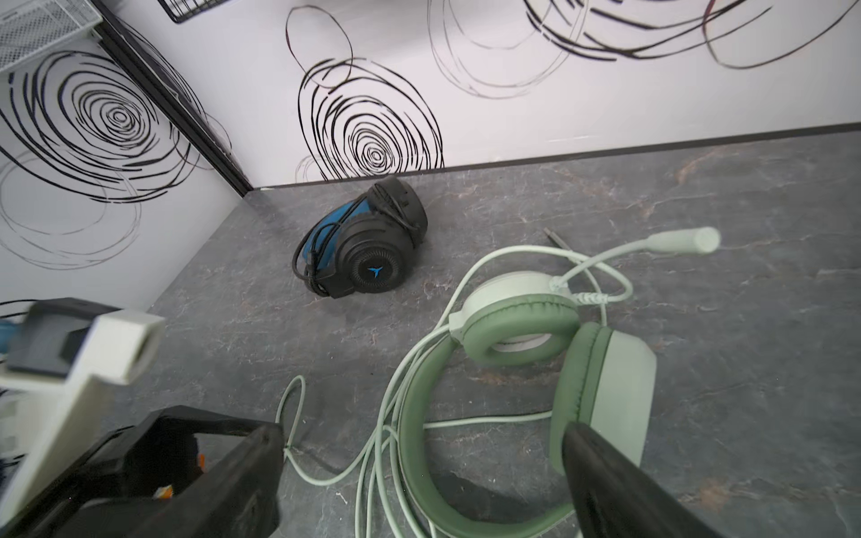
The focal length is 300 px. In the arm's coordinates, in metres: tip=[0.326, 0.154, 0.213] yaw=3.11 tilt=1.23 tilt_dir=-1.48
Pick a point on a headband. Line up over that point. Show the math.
Headband: pixel (413, 409)
Spot straight below the gripper: (501, 511)
Gap right in the image ≈ -0.063 m
Gap up in the image ≈ 0.070 m
Image right, in the arm's axes = (cos(yaw), sin(yaw)) = (cos(3.11), sin(3.11)) = (-1.000, 0.032)
Image up, in the arm's axes = (-sin(yaw), cos(yaw)) = (-0.032, -1.000)
Move = gap right * image right + gap up * image up = -0.063 * (-1.000, 0.032) + 0.070 * (-0.032, -1.000) = (0.061, -0.072) m
New position = tip + move = (0.326, 0.154) + (0.061, -0.072) = (0.387, 0.082) m
Distance to move = sqrt(0.061^2 + (-0.072)^2) = 0.094 m
Lined up already (within 0.02 m)? 0.094 >= 0.02, so no
